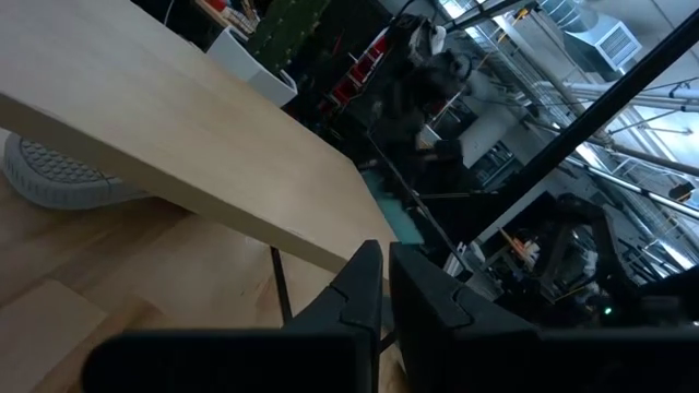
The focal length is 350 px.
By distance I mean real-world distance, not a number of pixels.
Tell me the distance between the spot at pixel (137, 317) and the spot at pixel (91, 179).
Somewhere around 11 centimeters.
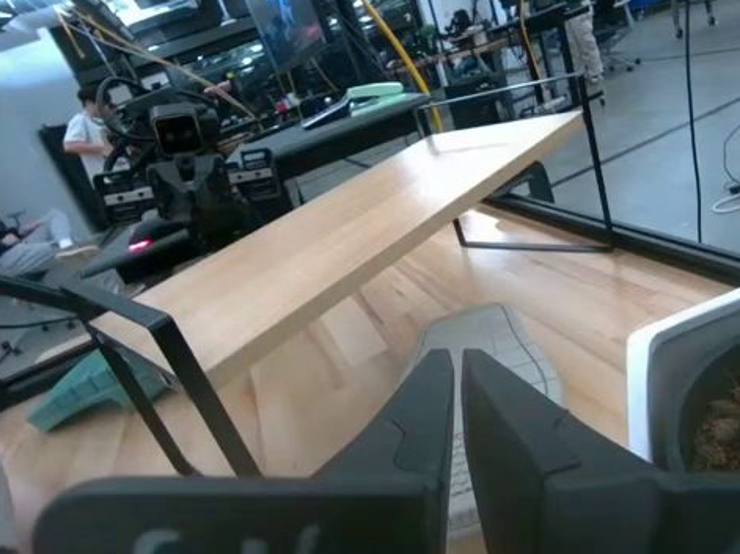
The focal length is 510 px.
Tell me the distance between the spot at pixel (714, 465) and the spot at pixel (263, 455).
Somewhere around 35 centimeters.
